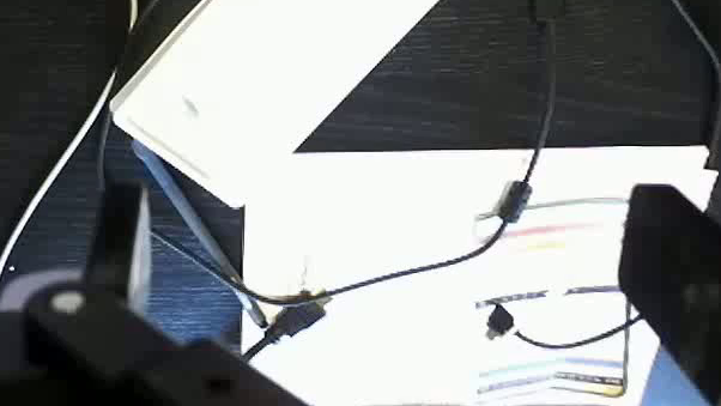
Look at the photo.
Question: What distance is point x=403, y=56 from the camera at?
Answer: 49.8cm

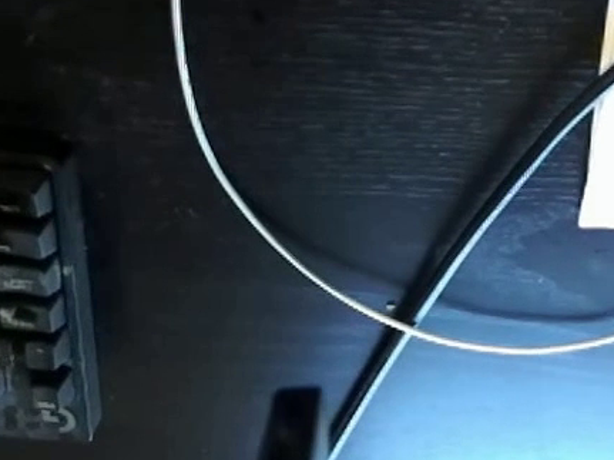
Question: What distance is point x=466, y=375 from the camera at?
Answer: 50.9cm

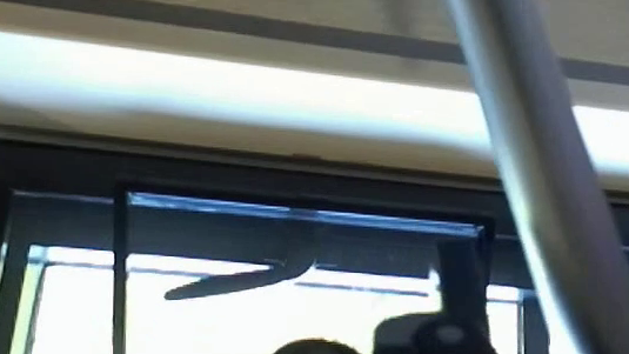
Question: What distance is point x=8, y=229 from the camera at?
Answer: 58.1cm

